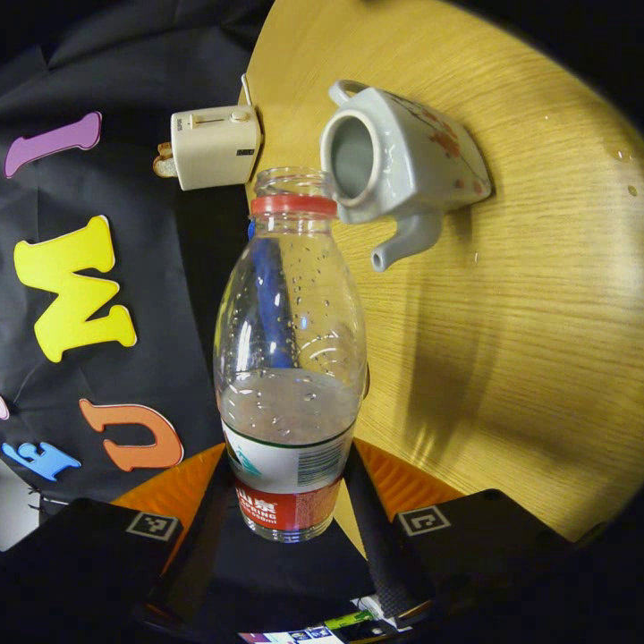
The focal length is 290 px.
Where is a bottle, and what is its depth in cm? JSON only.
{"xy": [290, 360], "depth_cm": 8.5}
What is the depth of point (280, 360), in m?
0.085
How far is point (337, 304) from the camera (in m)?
0.088
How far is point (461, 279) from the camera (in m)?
0.127
